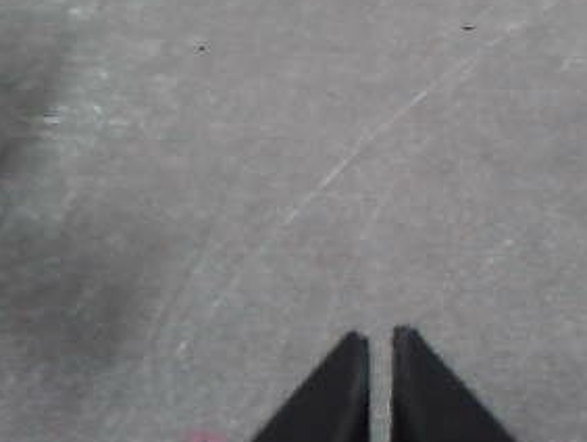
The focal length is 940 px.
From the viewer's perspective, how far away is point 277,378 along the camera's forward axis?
272mm

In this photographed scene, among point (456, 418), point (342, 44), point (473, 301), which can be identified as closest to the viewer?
point (456, 418)

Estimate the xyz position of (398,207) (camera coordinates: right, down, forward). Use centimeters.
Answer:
(3.7, -0.5, 33.0)

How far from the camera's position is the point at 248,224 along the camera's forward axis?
326 mm

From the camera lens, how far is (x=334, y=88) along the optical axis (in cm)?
39.4

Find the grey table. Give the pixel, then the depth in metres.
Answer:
(527, 57), 0.412 metres

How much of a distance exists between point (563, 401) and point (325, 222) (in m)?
0.10

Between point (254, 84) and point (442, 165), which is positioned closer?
point (442, 165)

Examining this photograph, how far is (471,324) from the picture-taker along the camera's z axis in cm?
28.6

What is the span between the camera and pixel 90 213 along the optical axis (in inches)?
13.04

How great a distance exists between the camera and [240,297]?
0.30 m

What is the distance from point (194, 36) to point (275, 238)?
0.486 feet

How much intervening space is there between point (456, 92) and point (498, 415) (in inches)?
6.67

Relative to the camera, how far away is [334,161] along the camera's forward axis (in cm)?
35.2

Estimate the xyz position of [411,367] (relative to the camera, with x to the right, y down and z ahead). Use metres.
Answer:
(0.013, 0.017, 0.108)

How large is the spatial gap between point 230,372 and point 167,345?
0.071 feet

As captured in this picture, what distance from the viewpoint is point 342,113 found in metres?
0.38

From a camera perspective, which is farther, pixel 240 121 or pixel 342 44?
pixel 342 44
